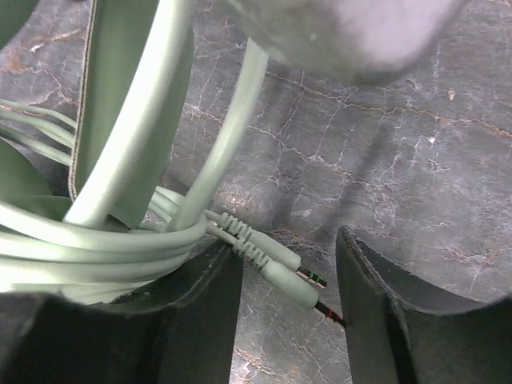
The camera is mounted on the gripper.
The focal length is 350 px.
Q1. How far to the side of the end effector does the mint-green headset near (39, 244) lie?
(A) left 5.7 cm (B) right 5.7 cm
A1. A

